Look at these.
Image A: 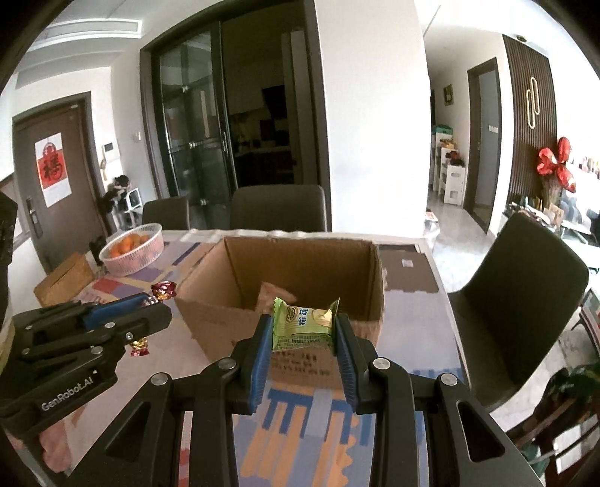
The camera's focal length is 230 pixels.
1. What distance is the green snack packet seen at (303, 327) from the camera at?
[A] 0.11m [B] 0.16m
A
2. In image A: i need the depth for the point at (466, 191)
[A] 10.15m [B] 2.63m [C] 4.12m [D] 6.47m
B
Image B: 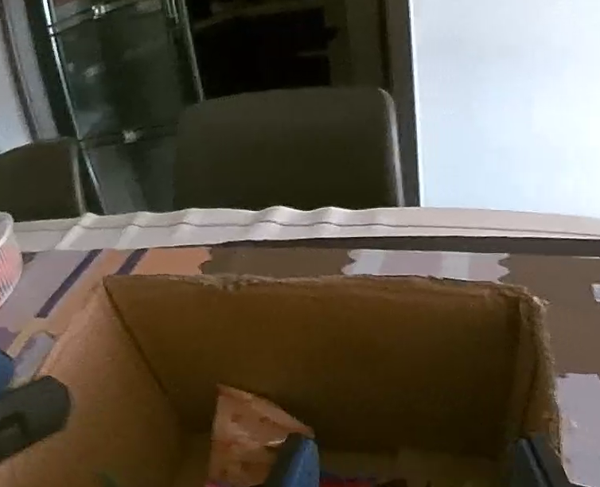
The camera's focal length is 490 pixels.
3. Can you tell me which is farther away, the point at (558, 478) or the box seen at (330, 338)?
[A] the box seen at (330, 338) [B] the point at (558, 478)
A
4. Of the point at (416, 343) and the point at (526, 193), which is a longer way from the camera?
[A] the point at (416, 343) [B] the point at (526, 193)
B
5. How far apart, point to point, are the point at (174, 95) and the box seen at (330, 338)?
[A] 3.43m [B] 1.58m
B
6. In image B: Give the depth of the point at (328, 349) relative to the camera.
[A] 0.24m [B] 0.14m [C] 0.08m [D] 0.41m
A
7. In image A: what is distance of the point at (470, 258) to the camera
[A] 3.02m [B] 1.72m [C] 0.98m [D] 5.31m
B
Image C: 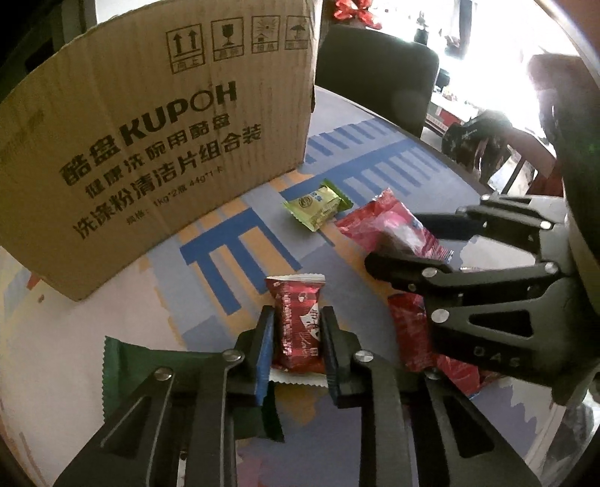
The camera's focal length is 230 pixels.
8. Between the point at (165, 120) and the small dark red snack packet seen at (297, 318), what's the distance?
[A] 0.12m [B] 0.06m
A
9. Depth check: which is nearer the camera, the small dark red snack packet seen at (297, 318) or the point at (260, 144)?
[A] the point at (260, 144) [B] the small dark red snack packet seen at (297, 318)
B
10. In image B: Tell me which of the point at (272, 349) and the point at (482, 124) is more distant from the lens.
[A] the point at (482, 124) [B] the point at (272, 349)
A
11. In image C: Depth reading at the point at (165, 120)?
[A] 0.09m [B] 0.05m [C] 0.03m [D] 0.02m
A
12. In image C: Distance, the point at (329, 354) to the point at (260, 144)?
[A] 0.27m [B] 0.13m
B
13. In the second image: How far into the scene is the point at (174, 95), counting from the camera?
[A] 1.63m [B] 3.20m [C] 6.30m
A
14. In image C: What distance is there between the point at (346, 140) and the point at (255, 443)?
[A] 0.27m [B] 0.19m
A
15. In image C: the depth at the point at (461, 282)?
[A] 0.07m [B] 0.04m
A
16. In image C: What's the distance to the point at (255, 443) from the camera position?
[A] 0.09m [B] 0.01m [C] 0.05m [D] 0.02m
A
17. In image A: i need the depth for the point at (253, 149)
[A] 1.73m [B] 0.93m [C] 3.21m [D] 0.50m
C
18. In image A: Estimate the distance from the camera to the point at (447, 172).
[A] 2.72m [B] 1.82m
A
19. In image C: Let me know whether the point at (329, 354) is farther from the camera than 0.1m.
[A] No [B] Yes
A
